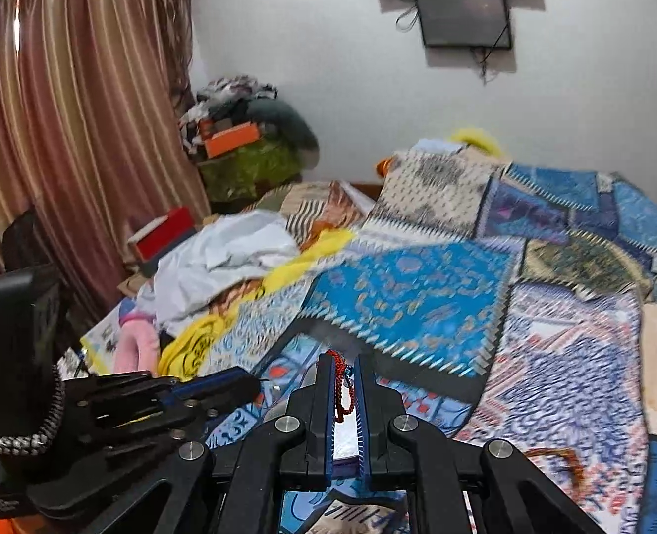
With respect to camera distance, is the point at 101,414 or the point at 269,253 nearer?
the point at 101,414

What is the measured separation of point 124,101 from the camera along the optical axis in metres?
1.28

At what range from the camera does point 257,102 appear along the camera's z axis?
1.42 meters

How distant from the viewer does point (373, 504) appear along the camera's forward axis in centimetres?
14.7

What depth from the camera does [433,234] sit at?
55.3 centimetres

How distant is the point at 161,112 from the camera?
1463 mm

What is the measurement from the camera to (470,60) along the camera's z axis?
1.02 m

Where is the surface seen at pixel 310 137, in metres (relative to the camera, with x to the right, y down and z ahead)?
(-0.103, -0.734, 1.634)

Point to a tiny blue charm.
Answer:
(348, 371)

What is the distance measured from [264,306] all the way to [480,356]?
26.0cm

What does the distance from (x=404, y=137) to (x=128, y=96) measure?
1.58m

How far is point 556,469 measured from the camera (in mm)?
121

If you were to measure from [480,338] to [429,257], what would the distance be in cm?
15.3

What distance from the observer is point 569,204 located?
53.0cm

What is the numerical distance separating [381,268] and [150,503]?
35.1 cm

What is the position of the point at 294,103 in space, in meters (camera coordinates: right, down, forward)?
(-0.206, -0.962, 1.615)

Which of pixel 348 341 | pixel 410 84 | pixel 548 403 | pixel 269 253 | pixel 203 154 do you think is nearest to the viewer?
pixel 548 403
